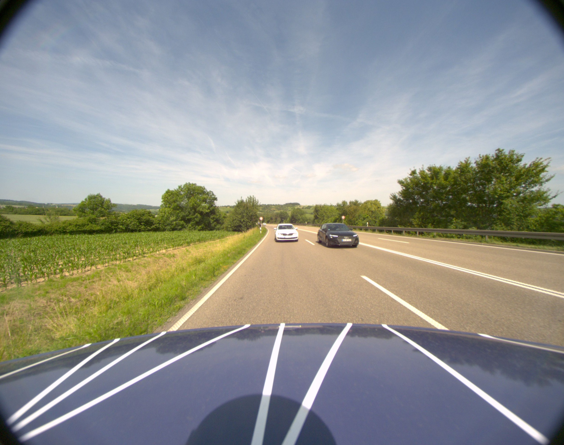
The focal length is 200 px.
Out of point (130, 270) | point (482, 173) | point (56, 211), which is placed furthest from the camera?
point (56, 211)

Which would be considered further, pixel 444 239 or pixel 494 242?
pixel 444 239

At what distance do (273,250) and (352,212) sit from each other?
34.8 meters

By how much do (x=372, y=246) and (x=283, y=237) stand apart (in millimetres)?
6719

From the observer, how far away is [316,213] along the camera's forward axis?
6469 cm

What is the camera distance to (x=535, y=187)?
14.5m

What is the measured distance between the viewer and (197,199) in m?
44.8

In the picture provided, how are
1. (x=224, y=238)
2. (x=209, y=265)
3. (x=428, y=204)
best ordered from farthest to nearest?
(x=224, y=238), (x=428, y=204), (x=209, y=265)

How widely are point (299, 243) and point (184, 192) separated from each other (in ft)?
132

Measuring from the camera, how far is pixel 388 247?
39.6ft

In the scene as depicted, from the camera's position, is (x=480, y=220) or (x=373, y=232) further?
(x=373, y=232)

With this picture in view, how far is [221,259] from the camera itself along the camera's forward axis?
9156 mm

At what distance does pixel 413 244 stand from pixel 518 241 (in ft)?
19.8

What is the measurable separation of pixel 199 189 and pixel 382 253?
149ft

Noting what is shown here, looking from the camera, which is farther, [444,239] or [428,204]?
[428,204]

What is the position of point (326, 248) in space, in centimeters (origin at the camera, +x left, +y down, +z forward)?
(-266, 144, 1208)

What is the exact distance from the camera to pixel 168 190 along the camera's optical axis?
45.0m

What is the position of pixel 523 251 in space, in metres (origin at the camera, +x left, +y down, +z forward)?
(-11.82, 1.31, 9.73)

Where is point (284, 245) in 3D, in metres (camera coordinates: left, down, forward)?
(-0.09, 1.49, 14.20)

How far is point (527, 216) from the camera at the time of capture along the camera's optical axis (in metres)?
12.7

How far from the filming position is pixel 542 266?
681cm

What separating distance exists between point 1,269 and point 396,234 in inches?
1191

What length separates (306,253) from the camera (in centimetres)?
1030
